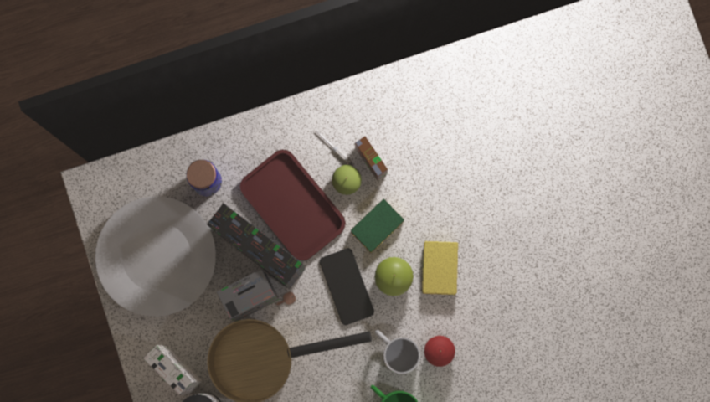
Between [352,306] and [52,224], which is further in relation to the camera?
[52,224]

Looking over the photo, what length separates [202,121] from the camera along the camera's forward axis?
3705 mm

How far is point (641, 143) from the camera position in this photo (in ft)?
10.386

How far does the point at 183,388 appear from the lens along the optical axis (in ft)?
9.582

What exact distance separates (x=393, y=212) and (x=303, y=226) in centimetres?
19.2

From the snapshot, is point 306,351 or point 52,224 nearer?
point 306,351

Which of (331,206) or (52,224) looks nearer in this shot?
(331,206)

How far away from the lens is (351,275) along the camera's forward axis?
10.257 feet

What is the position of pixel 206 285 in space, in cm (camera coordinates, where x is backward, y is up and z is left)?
(-311.0, -17.5, 30.9)

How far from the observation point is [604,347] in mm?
3119

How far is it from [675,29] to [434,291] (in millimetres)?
764

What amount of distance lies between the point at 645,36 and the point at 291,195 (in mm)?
828

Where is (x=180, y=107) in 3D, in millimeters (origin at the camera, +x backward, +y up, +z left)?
(-3452, 216, 403)

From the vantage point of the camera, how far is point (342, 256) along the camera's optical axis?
3.131m

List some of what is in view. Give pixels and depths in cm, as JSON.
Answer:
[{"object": "sponge", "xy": [439, 268], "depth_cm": 310.6}, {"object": "box", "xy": [256, 245], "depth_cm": 296.6}]

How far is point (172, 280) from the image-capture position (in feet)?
10.265

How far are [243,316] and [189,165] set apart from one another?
0.326 meters

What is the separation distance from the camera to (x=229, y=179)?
3156mm
